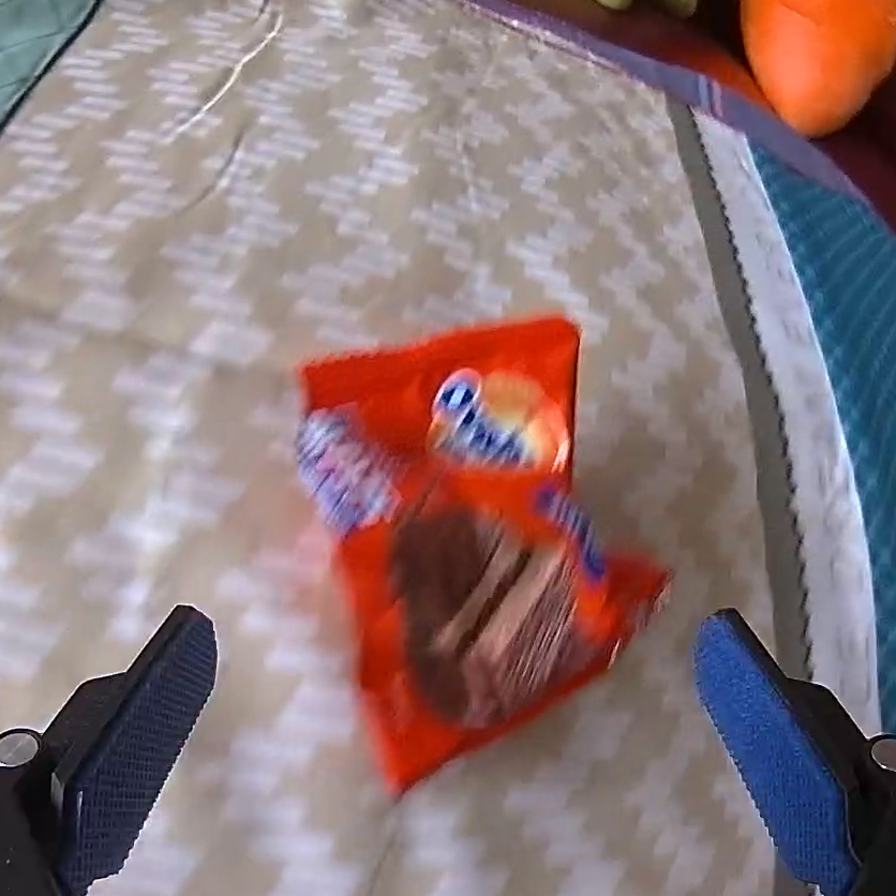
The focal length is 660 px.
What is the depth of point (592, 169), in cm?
25.6
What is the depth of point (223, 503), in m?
0.14
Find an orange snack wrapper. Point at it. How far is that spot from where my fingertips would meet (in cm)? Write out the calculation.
Where the fingertips would meet: at (451, 614), depth ~ 13.1 cm
Orange snack wrapper: at (490, 605), depth ~ 11.9 cm
Ahead = object depth - fingertip depth = 11.9 - 13.1 = -1.2 cm
Right of the fingertips ~ 0.7 cm
Down from the fingertips ~ -0.5 cm
Straight-line distance = sqrt(ahead**2 + right**2 + down**2) = sqrt((-1.2)**2 + 0.7**2 + (-0.5)**2) = 1.5 cm
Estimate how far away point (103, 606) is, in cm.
12.3
